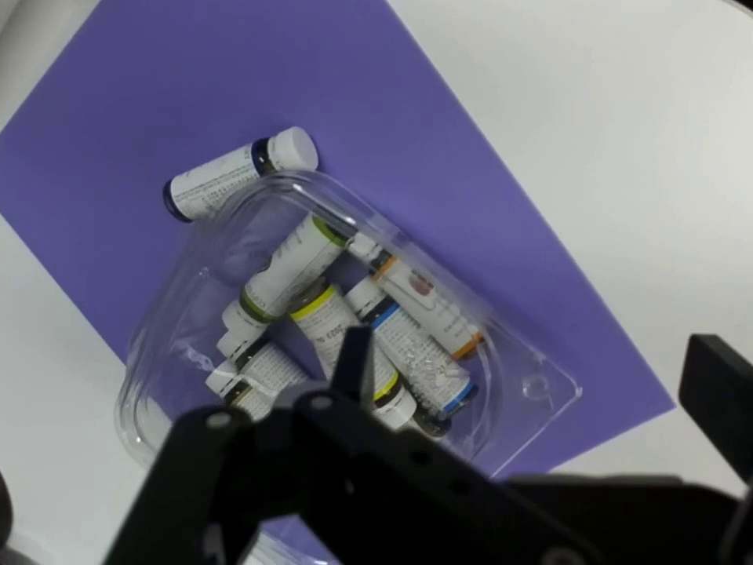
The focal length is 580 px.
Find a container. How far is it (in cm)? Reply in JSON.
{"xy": [526, 391], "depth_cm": 22.4}
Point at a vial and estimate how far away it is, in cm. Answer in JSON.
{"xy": [198, 189], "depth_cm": 27.8}
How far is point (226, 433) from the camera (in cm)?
10.3
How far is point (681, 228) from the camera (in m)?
0.249
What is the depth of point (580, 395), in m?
0.281
